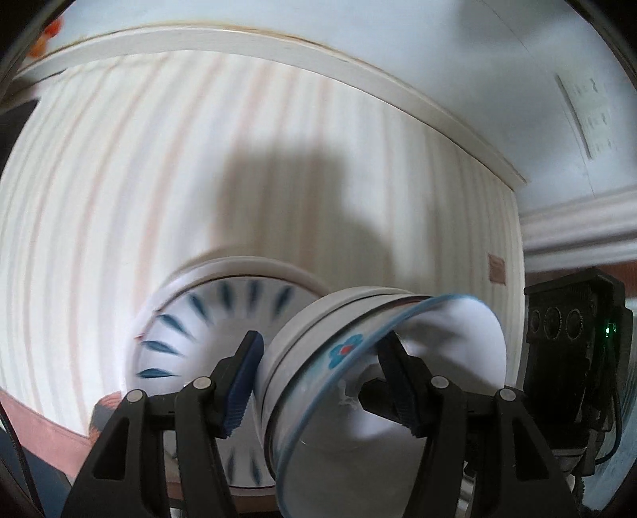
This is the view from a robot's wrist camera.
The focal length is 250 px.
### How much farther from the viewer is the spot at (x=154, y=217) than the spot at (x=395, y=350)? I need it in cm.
approx. 8.4 centimetres

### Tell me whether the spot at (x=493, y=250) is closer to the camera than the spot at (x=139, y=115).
nope

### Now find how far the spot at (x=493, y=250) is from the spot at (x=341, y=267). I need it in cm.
approx. 34.3 centimetres

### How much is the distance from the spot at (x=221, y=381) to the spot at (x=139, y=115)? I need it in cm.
approx. 28.9 centimetres

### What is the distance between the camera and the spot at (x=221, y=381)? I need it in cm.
approx. 7.8 centimetres

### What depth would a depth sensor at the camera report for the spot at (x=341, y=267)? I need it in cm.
approx. 25.2 centimetres

